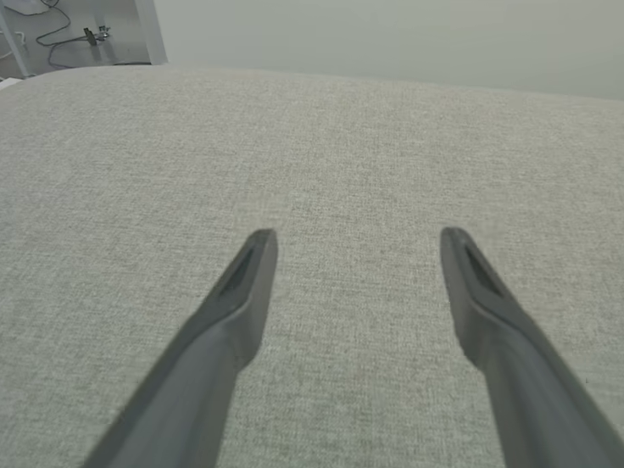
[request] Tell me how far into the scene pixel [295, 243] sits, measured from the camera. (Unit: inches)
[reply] ~7.7 inches
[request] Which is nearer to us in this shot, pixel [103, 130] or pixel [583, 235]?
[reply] pixel [583, 235]
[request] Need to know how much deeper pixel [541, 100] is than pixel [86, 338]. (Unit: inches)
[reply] ~6.1 inches
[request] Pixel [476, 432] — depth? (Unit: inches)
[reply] ~5.4 inches
